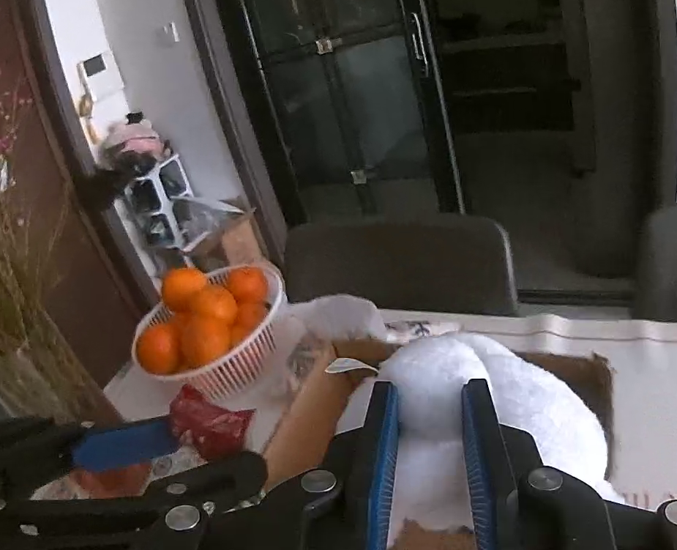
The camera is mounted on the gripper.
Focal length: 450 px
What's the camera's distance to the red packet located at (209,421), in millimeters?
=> I'd estimate 169 millimeters.
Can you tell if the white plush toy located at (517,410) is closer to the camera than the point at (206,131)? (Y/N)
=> Y
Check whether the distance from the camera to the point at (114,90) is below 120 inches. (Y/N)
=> Y
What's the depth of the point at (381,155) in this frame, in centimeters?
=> It's roughly 157.7 centimeters from the lens.
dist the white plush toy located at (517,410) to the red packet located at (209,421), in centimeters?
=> It's about 11.8 centimeters.
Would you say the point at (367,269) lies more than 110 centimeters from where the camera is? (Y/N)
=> N
